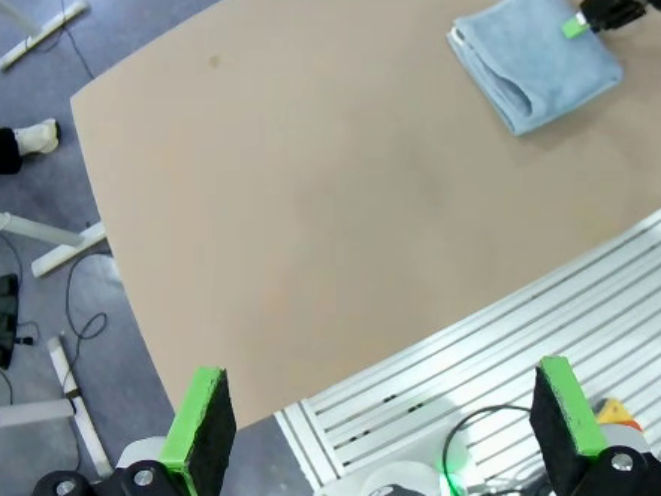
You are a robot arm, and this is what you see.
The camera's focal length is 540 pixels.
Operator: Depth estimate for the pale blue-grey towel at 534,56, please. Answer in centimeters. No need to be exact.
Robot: about 66 centimeters
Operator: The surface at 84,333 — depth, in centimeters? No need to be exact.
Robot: about 175 centimeters
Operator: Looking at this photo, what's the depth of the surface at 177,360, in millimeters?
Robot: about 717 millimeters
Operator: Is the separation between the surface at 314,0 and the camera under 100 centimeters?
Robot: yes
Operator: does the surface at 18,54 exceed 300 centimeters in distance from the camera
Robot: no
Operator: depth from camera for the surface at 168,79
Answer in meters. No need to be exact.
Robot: about 0.79 meters
